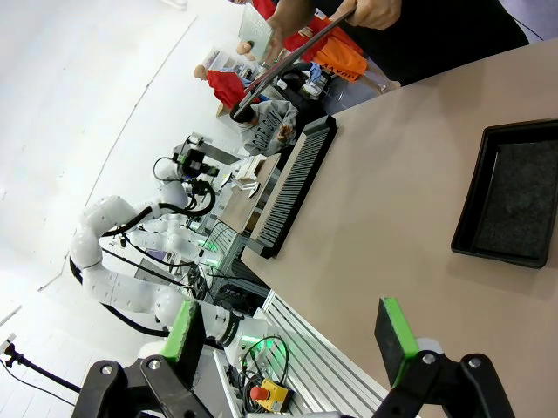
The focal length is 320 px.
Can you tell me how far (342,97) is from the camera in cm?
361.9

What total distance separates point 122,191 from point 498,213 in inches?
208.63

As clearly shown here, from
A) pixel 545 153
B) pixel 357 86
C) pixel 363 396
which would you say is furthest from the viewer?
pixel 357 86

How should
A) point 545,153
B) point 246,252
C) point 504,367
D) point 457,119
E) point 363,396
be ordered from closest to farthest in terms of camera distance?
point 504,367 → point 545,153 → point 457,119 → point 363,396 → point 246,252

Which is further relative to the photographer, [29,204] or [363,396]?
[29,204]

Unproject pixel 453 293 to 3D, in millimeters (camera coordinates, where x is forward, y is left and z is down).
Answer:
(347, -220, 98)

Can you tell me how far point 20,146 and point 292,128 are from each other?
4.68 meters

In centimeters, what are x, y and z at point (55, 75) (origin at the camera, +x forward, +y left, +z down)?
(400.7, 387.5, -242.5)

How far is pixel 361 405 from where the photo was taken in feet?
1.82

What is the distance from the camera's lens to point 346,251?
0.61 metres

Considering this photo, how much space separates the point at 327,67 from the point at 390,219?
2.50 meters

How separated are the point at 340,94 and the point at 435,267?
12.159ft

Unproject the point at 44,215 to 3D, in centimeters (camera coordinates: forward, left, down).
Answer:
(423.4, 399.2, -0.6)

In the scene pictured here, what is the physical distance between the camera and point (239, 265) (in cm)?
218.5

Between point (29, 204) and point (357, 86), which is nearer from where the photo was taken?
point (357, 86)

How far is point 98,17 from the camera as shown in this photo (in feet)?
13.61

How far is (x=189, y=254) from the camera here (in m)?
2.07

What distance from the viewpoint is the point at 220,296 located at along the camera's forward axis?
7.580ft

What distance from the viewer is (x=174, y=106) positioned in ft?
16.06

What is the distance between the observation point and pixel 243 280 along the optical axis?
2.16m

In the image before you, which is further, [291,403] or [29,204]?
[29,204]

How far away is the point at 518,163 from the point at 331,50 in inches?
100.09

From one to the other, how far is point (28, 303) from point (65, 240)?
158.7 cm
